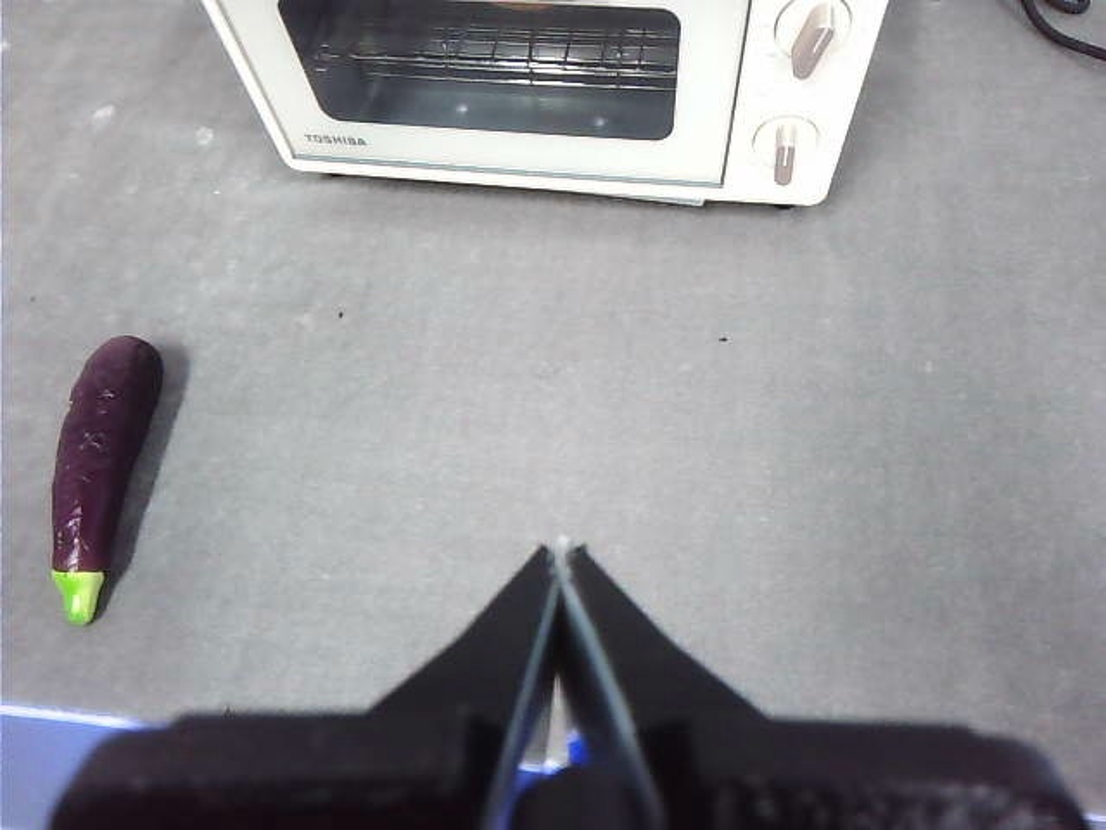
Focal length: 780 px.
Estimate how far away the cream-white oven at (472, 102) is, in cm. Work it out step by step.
Actual size ≈ 36.4 cm
Opposite edges: (254, 102), (856, 102)
Size in pixels = 856 - 254 = 602 px
Depth = focal length · actual size / size in pixels = 780 · 36.4 / 602 = 47.2 cm
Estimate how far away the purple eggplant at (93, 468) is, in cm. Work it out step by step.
Actual size ≈ 15.1 cm
Opposite edges: (59, 590), (131, 337)
Size in pixels = √((131 - 59)² + (590 - 337)²) = 263 px
Depth = focal length · actual size / size in pixels = 780 · 15.1 / 263 = 44.8 cm
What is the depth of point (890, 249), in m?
0.520
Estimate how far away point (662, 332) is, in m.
0.497
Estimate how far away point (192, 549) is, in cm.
44.4
